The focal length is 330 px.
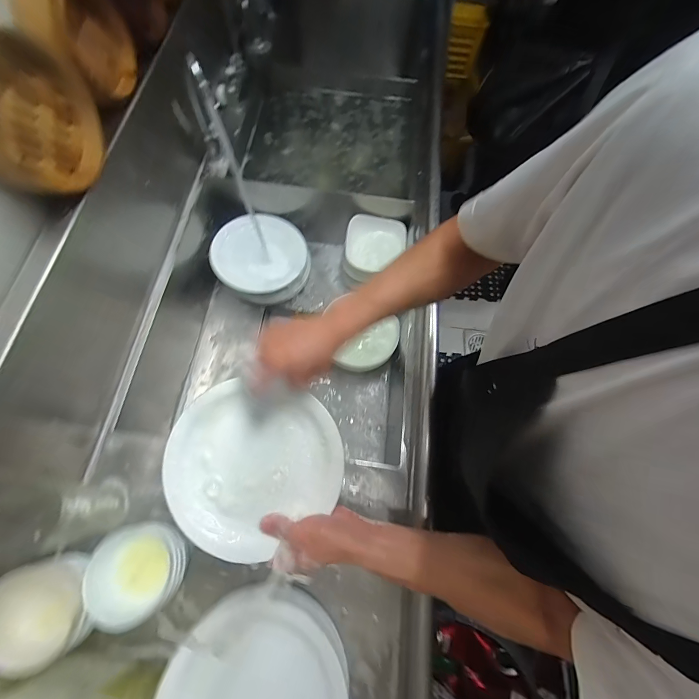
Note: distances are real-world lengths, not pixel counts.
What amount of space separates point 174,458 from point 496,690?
82.0cm

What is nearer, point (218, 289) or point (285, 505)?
point (285, 505)

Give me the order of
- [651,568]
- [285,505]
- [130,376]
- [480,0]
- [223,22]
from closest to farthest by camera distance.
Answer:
[651,568] < [285,505] < [130,376] < [223,22] < [480,0]

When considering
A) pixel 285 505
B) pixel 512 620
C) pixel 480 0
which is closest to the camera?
pixel 512 620

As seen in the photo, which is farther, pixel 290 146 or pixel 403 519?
pixel 290 146

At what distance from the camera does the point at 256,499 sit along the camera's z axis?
0.43 metres

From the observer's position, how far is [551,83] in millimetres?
676

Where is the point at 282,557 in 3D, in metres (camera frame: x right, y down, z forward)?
(-0.082, 0.256, 0.402)

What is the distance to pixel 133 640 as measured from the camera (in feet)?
1.47

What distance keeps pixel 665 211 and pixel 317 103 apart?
1.15 metres

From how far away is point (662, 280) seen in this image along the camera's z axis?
0.532 ft

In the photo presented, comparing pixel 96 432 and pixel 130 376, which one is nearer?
pixel 96 432

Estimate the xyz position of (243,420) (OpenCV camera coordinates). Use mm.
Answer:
(-144, 96, 444)

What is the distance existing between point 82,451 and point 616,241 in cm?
73.3

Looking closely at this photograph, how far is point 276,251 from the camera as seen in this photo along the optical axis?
32.38 inches

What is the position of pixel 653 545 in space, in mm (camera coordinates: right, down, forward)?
(164, 106, 177)

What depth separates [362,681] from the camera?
0.47 metres

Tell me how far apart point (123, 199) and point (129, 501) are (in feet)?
2.15

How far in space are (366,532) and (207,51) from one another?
1.16m

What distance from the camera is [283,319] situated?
0.89 meters

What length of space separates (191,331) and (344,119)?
0.74 m

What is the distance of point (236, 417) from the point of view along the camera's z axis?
44.3 cm

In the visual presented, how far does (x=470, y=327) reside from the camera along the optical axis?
1.55 metres
